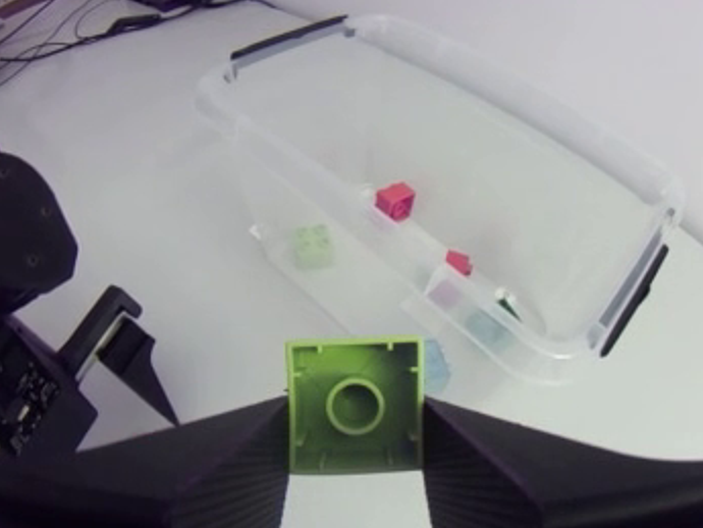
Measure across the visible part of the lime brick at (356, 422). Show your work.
Actual span ~ 2.9 cm
Edge pixels: (353, 340), (358, 471)
Span in pixels = sqrt((358 - 353)**2 + (471 - 340)**2) = 131 px
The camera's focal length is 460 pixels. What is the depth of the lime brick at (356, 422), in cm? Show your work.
Depth = focal length * actual span / span in pixels = 460 * 2.9 / 131 = 10.2 cm
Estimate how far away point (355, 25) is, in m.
0.331
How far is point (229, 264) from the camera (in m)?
0.405
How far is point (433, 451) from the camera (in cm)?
8.8
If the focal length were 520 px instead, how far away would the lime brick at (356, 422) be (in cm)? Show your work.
Depth = focal length * actual span / span in pixels = 520 * 2.9 / 131 = 11.5 cm
